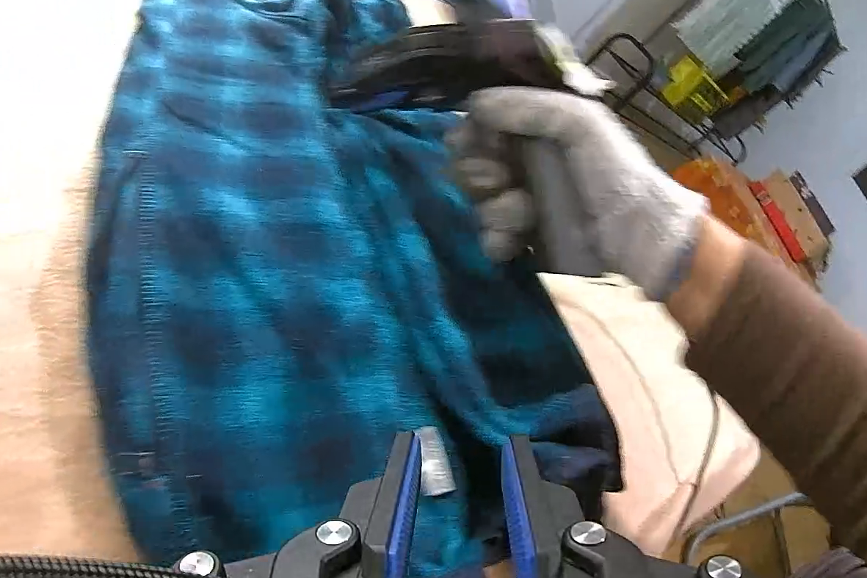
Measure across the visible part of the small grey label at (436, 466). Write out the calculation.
Real size ≈ 3.0 cm
Endpoints: (435, 427), (438, 496)
Size in pixels = √((438 − 435)² + (496 − 427)²) = 69 px
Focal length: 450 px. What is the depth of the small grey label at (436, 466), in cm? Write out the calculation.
Depth = focal length × real size ÷ size in pixels = 450 × 3.0 ÷ 69 = 19.6 cm
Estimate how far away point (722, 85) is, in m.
1.927
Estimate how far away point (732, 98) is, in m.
1.944
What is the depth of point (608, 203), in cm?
19.9
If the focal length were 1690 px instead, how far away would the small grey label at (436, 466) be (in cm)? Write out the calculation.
Depth = focal length × real size ÷ size in pixels = 1690 × 3.0 ÷ 69 = 73.5 cm
